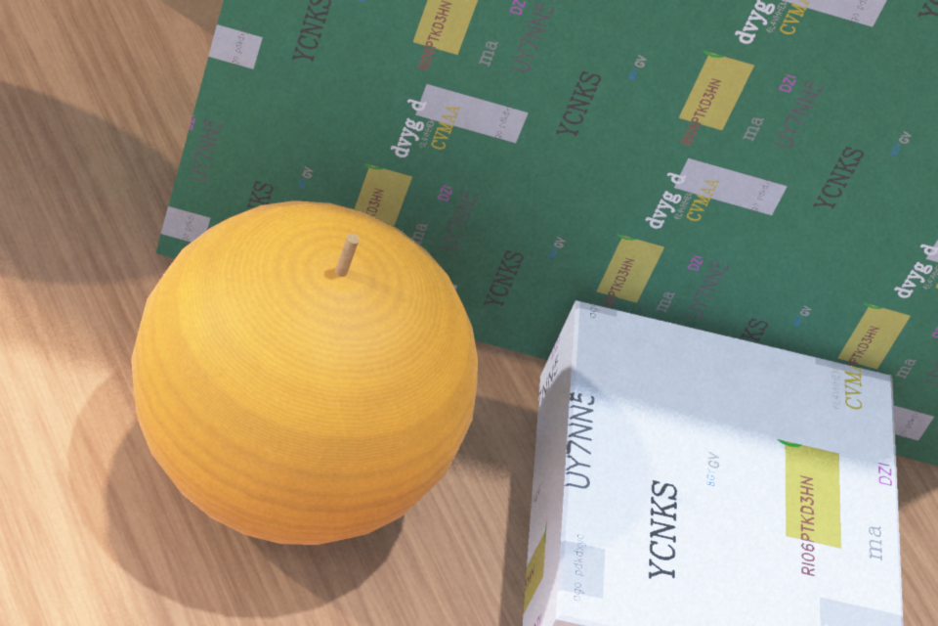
What's the z-distance of the surface at (x=209, y=81) from the camera?
A. 53.9 cm
B. 104.7 cm
C. 203.3 cm
A
what depth is the surface at (x=656, y=388) at
A. 55.7 cm
B. 19.6 cm
C. 33.0 cm
A
From this vantage point, how far off is the surface at (x=62, y=95)?
A. 60.5 cm
B. 15.9 cm
C. 31.0 cm
D. 118.0 cm
A
i need the depth for the surface at (x=211, y=256)
A. 98.7 cm
B. 51.1 cm
B
Depth reading at the surface at (x=771, y=205)?
A. 34.4 cm
B. 86.7 cm
C. 54.7 cm
C
If I'm looking through this camera, how far away is the surface at (x=343, y=377)?
A. 49.7 cm
B. 23.1 cm
A
Estimate how far from the lens the surface at (x=536, y=505) is.
A. 15.3 cm
B. 55.8 cm
C. 8.0 cm
D. 29.3 cm
B
What's the 3D distance the surface at (x=771, y=205) to the surface at (x=209, y=81)?
A. 24.2 cm
B. 6.1 cm
C. 12.1 cm
D. 3.1 cm
C
